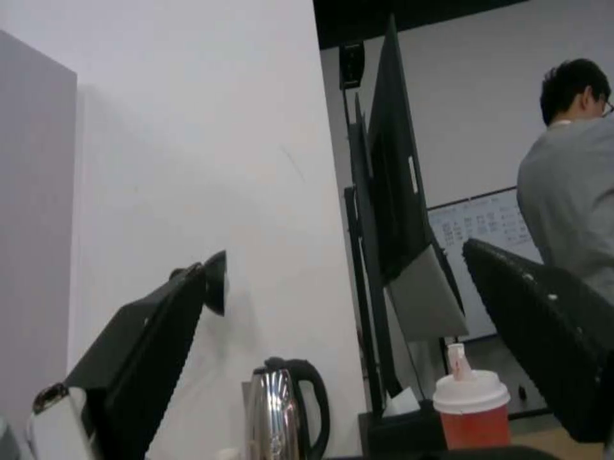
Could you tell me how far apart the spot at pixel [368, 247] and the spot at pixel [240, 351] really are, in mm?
~464 millimetres
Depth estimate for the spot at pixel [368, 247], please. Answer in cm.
~101.8 centimetres
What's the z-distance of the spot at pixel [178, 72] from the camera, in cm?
~104.6 centimetres
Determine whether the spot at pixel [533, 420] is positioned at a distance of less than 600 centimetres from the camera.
yes
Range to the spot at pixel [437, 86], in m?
~3.227 metres
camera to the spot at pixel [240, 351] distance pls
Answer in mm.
~877 millimetres
